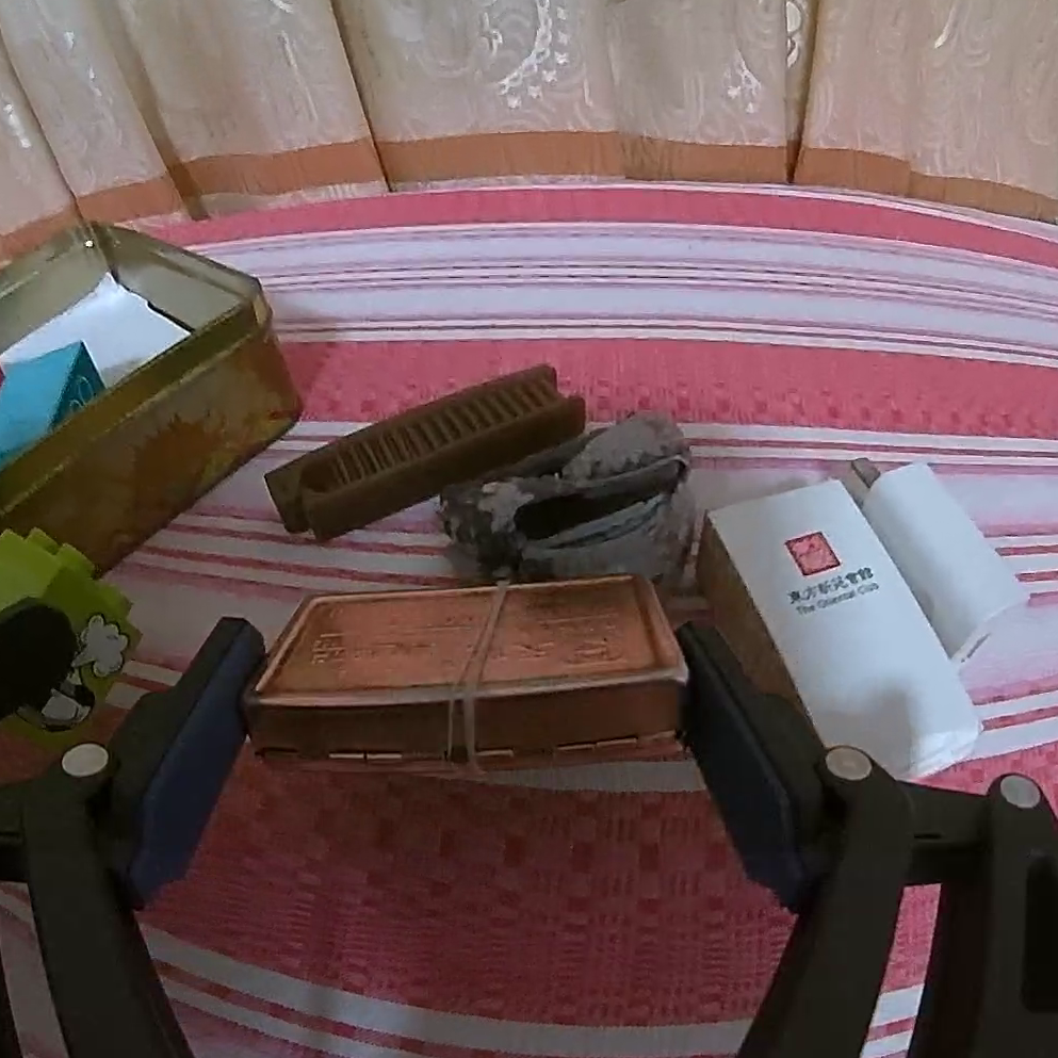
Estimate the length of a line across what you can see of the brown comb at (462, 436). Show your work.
Real size: about 9.6 cm
Opposite edges: (278, 511), (567, 395)
Apparent size = sqrt((567 - 278)^2 + (511 - 395)^2) = 311 px
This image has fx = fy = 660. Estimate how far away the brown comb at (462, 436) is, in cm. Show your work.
Distance from the camera = focal length * real size / apparent size = 660 * 9.6 / 311 = 20.4 cm
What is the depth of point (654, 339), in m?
0.25
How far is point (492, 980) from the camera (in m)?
0.10
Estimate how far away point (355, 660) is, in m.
0.10
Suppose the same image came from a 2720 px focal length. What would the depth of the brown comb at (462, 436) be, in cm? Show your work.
Distance from the camera = focal length * real size / apparent size = 2720 * 9.6 / 311 = 84.0 cm
